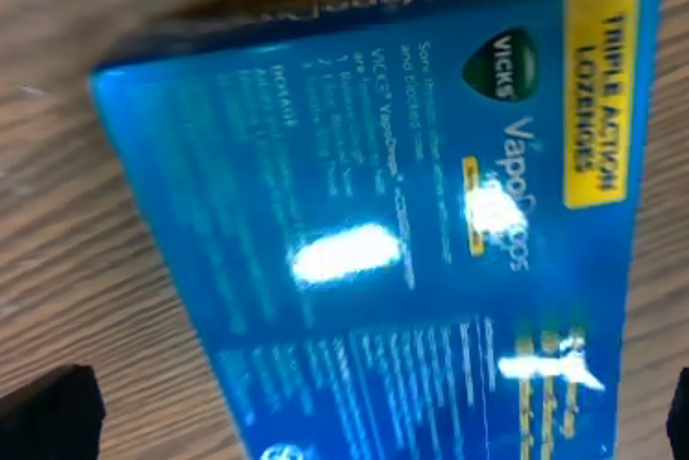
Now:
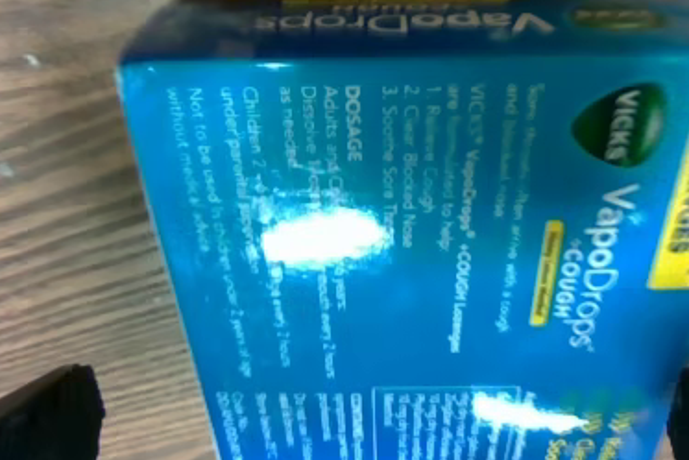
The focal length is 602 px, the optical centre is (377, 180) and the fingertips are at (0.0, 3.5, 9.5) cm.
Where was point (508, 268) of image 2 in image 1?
[440, 205]
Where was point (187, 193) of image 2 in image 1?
[162, 173]
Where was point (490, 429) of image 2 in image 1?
[461, 359]
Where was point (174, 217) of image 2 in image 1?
[154, 197]
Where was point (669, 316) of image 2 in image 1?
[592, 231]
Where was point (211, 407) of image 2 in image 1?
[217, 368]
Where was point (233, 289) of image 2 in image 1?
[214, 253]
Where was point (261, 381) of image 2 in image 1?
[253, 337]
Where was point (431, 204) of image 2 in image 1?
[361, 156]
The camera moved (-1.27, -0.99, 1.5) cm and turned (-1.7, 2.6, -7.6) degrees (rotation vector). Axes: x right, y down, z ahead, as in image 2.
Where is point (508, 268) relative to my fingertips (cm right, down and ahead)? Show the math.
Match in image 1: (440, 205)
Lens distortion: small
Without the rotation = (440, 205) rotated by (1.7, -2.6, 7.6) degrees = (410, 193)
Disparity in x = 410 - 508 = -98 px
Pixels from centre = 410 - 377 = 33 px
Depth = (focal length * move right - pixels from centre * move ahead) / disparity = (602 * (-1.27) - 33 * 1.5) / (-98) = (-764.54 - 49.5) / (-98) = -814.04 / (-98) = 8.3 cm
Right of the camera = (x - centre x) * depth / focal length = (508 - 377) * 8.3 / 602 = 1.8 cm
Down from the camera = (y - centre y) * depth / focal length = (268 - 180) * 8.3 / 602 = 1.2 cm
Offset = (right, down, depth) - fingertips = (1.8, 1.2, 8.3) - (0.0, 3.5, 9.5) = (1.8, -2.3, -1.2) cm
Would closing now pinch that exact spot? no
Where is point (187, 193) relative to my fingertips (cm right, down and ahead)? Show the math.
Match in image 1: (162, 173)
Lens distortion: small
Without the rotation = (162, 173) rotated by (1.7, -2.6, 7.6) degrees = (134, 124)
Disparity in y = 124 - 193 = -69 px
Pixels from centre = 124 - 180 = -56 px
Depth = (focal length * move down - pixels from centre * move ahead) / disparity = (602 * (-0.99) - (-56) * 1.5) / (-69) = (-595.98 - (-84)) / (-69) = -511.98 / (-69) = 7.4 cm
Right of the camera = (x - centre x) * depth / focal length = (187 - 377) * 7.4 / 602 = -2.3 cm
Down from the camera = (y - centre y) * depth / focal length = (193 - 180) * 7.4 / 602 = 0.2 cm
Offset = (right, down, depth) - fingertips = (-2.3, 0.2, 7.4) - (0.0, 3.5, 9.5) = (-2.3, -3.3, -2.1) cm
Would closing now pinch that exact spot? no
